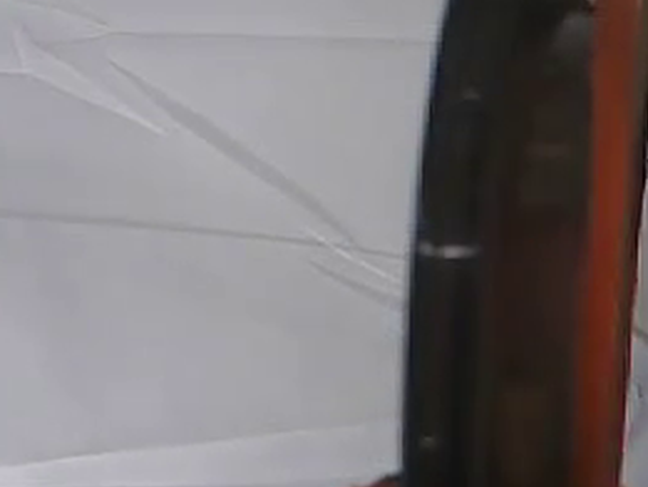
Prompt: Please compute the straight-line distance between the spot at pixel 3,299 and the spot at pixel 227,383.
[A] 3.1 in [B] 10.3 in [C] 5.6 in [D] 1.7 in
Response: [C] 5.6 in

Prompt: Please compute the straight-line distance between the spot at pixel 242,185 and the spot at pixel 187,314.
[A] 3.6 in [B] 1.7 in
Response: [A] 3.6 in

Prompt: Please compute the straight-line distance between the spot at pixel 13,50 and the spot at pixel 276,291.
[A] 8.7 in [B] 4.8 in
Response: [A] 8.7 in

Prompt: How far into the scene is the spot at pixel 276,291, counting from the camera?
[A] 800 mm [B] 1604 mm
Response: [A] 800 mm

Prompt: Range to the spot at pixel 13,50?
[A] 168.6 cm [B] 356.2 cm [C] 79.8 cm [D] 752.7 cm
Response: [C] 79.8 cm

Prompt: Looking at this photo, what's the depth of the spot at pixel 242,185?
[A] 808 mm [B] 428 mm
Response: [A] 808 mm

